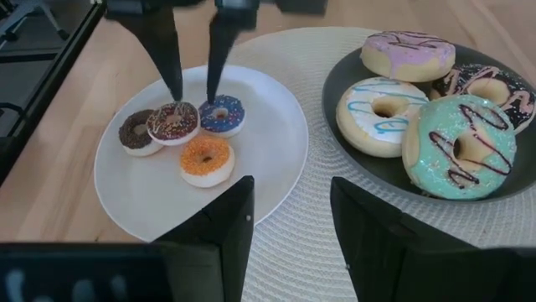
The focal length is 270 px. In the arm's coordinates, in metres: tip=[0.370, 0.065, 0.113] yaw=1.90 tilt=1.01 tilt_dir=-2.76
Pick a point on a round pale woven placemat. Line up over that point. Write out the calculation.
Round pale woven placemat: at (318, 243)
Spot straight below the gripper: (296, 266)
Error right in the image ≈ 0.018 m
Error up in the image ≈ 0.016 m
Image right, in the arm's axes = (cos(yaw), sin(yaw)) = (cos(1.90), sin(1.90)) = (-0.323, 0.946)
Image up, in the arm's axes = (-sin(yaw), cos(yaw)) = (-0.946, -0.323)
Move = error right × image right + error up × image up = 0.018 × (-0.323, 0.946) + 0.016 × (-0.946, -0.323) = (-0.021, 0.012) m
New position = tip + move = (0.370, 0.065) + (-0.021, 0.012) = (0.349, 0.077) m
Distance to move = √((-0.021)² + 0.012²) = 0.024 m
Lined up to begin with (within 0.02 m)? 0.024 ≥ 0.02, so no
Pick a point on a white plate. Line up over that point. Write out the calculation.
White plate: at (276, 159)
Spot straight below the gripper: (296, 266)
Error right in the image ≈ -0.011 m
Error up in the image ≈ 0.087 m
Image right, in the arm's axes = (cos(yaw), sin(yaw)) = (cos(1.90), sin(1.90)) = (-0.323, 0.946)
Image up, in the arm's axes = (-sin(yaw), cos(yaw)) = (-0.946, -0.323)
Move = error right × image right + error up × image up = -0.011 × (-0.323, 0.946) + 0.087 × (-0.946, -0.323) = (-0.079, -0.039) m
New position = tip + move = (0.370, 0.065) + (-0.079, -0.039) = (0.291, 0.026) m
Distance to move = √((-0.079)² + (-0.039)²) = 0.088 m
Lined up to begin with (within 0.02 m)? 0.088 ≥ 0.02, so no
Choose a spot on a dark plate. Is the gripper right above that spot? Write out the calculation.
Dark plate: at (335, 84)
Spot straight below the gripper: (296, 266)
Error right in the image ≈ 0.050 m
Error up in the image ≈ 0.166 m
Image right, in the arm's axes = (cos(yaw), sin(yaw)) = (cos(1.90), sin(1.90)) = (-0.323, 0.946)
Image up, in the arm's axes = (-sin(yaw), cos(yaw)) = (-0.946, -0.323)
Move = error right × image right + error up × image up = 0.050 × (-0.323, 0.946) + 0.166 × (-0.946, -0.323) = (-0.173, -0.006) m
New position = tip + move = (0.370, 0.065) + (-0.173, -0.006) = (0.197, 0.059) m
Distance to move = √((-0.173)² + (-0.006)²) = 0.173 m
Lined up (within 0.02 m)? 0.173 ≥ 0.02, so no
